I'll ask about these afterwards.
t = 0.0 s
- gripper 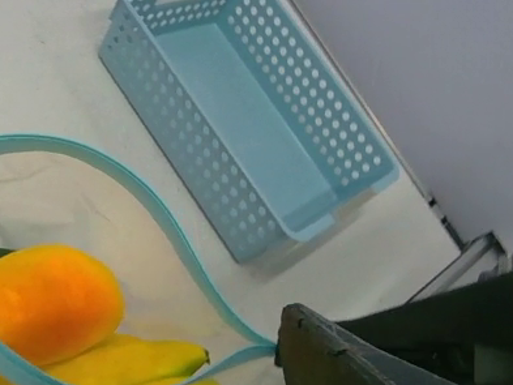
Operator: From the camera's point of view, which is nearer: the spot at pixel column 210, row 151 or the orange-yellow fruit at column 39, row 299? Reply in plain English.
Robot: That would be the orange-yellow fruit at column 39, row 299.
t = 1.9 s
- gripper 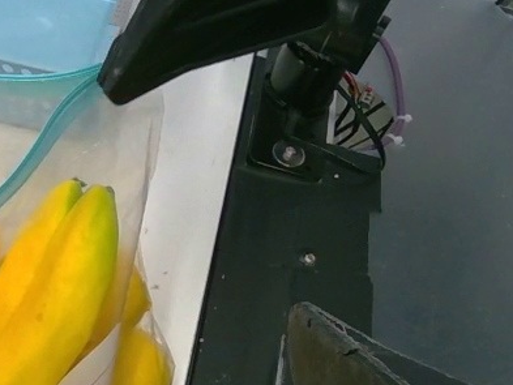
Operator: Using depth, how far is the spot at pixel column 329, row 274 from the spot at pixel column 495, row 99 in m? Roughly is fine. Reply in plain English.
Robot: Best guess: 0.32 m.
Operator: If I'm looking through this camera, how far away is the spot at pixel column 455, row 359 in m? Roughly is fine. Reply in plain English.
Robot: Roughly 0.47 m from the viewpoint.
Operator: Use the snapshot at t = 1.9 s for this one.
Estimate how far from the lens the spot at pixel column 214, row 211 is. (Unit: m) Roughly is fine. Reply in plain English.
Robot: That's 0.48 m.
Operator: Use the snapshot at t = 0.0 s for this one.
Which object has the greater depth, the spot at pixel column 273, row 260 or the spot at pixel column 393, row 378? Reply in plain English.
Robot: It would be the spot at pixel column 273, row 260.
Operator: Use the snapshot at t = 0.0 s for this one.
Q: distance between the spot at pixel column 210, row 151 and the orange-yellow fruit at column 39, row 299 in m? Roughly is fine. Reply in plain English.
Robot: Somewhere around 0.29 m.
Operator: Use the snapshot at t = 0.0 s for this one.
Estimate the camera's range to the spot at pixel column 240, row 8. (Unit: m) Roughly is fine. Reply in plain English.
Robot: Its depth is about 0.70 m.
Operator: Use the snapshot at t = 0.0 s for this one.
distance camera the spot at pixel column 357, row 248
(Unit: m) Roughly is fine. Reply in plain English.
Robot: Roughly 0.69 m from the viewpoint.
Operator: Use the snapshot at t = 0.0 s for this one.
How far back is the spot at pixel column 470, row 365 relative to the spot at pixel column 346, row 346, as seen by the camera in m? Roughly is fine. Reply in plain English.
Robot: Roughly 0.08 m.
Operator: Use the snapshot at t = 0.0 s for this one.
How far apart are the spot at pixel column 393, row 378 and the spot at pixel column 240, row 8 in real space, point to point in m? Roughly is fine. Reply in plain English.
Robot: About 0.65 m, straight-line.
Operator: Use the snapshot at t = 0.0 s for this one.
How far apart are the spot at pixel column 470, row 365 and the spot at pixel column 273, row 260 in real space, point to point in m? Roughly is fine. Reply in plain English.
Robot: Around 0.42 m.
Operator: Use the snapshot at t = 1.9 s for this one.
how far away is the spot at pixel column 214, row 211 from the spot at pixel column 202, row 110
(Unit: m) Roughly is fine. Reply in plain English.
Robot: Around 0.11 m.
